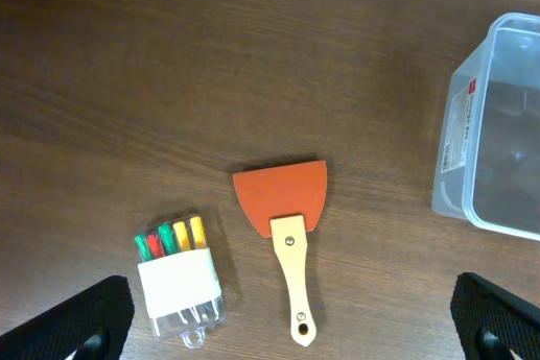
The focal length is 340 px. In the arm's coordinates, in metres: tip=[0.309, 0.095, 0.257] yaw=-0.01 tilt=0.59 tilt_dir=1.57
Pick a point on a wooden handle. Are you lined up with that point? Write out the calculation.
Wooden handle: pixel (287, 228)
Spot straight below the gripper: (295, 239)
Error right in the picture ≈ -0.008 m
Error up in the picture ≈ 0.011 m
Picture right, in the arm's axes = (cos(yaw), sin(yaw)) = (cos(-0.01), sin(-0.01)) = (1.000, -0.010)
Picture up, in the arm's axes = (-sin(yaw), cos(yaw)) = (0.010, 1.000)
Move = error right × picture right + error up × picture up = -0.008 × (1.000, -0.010) + 0.011 × (0.010, 1.000) = (-0.008, 0.011) m
New position = tip + move = (0.309, 0.095) + (-0.008, 0.011) = (0.301, 0.106) m
Distance to move = √((-0.008)² + 0.011²) = 0.014 m
Lined up (within 0.02 m)? 0.014 < 0.02, so yes
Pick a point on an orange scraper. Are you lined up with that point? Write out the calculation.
Orange scraper: pixel (280, 192)
Spot straight below the gripper: (295, 239)
Error right in the picture ≈ -0.015 m
Error up in the picture ≈ 0.048 m
Picture right, in the arm's axes = (cos(yaw), sin(yaw)) = (cos(-0.01), sin(-0.01)) = (1.000, -0.010)
Picture up, in the arm's axes = (-sin(yaw), cos(yaw)) = (0.010, 1.000)
Move = error right × picture right + error up × picture up = -0.015 × (1.000, -0.010) + 0.048 × (0.010, 1.000) = (-0.015, 0.048) m
New position = tip + move = (0.309, 0.095) + (-0.015, 0.048) = (0.294, 0.143) m
Distance to move = √((-0.015)² + 0.048²) = 0.050 m
Lined up (within 0.02 m)? 0.050 ≥ 0.02, so no
